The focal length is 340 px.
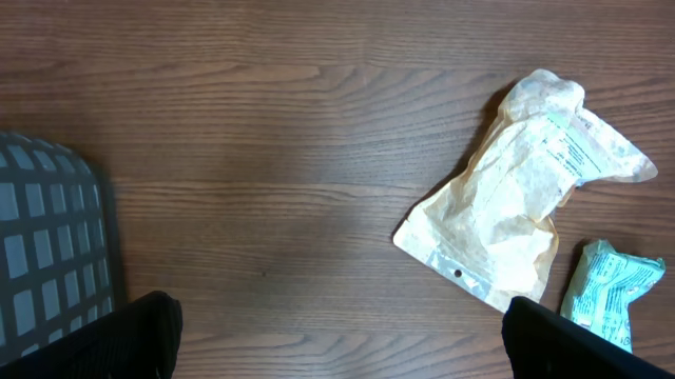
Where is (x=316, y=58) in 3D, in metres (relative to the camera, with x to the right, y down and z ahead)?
(-0.023, -0.139, 0.358)

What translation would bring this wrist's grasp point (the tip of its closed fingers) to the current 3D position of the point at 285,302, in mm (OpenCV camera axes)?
(-56, 86, 269)

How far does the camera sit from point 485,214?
328 mm

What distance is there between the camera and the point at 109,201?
358mm

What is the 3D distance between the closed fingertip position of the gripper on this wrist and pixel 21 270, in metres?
0.234

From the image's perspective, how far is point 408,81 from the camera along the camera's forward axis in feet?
1.183

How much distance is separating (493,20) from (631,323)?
36.4cm

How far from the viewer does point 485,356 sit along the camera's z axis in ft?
1.216

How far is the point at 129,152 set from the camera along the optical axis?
0.358 metres

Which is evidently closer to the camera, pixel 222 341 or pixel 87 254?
pixel 87 254

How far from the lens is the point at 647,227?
370 millimetres

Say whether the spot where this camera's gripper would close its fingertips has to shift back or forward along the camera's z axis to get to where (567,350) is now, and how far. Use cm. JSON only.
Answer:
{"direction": "back", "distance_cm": 2.5}

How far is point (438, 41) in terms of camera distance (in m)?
0.360

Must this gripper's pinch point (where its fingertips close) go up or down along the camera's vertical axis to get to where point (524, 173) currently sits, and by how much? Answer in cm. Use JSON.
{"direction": "up", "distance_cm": 5.0}

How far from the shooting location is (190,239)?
361mm

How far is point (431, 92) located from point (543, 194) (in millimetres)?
149

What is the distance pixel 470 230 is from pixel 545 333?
266 mm

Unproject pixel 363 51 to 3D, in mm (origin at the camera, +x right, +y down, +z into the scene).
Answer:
(25, -147, 359)

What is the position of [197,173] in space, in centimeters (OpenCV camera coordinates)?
(-14.9, -1.8, 35.9)

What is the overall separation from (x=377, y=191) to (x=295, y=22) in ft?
0.644

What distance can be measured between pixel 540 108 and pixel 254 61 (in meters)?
0.283

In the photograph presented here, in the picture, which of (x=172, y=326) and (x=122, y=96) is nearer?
(x=172, y=326)

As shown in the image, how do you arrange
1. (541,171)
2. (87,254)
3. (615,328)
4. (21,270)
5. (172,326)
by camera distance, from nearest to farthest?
(172,326) < (21,270) < (87,254) < (541,171) < (615,328)

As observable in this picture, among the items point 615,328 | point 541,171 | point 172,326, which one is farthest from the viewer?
point 615,328

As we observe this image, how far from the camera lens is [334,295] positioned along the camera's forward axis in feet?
1.199

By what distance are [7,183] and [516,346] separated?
0.288m

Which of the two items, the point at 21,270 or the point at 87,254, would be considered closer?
the point at 21,270
